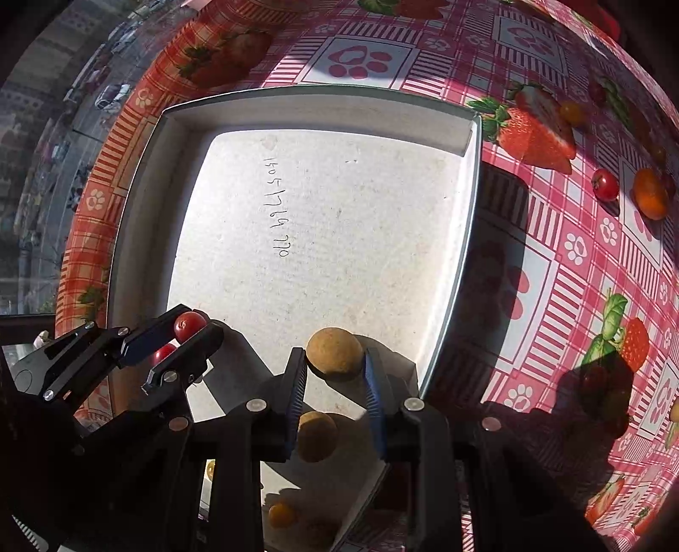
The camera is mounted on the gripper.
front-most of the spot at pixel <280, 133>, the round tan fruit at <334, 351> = round tan fruit at <334, 351>
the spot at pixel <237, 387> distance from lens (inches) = 6
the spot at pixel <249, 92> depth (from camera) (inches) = 4
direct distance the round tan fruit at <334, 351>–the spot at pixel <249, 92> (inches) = 6
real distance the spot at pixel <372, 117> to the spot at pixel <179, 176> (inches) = 6
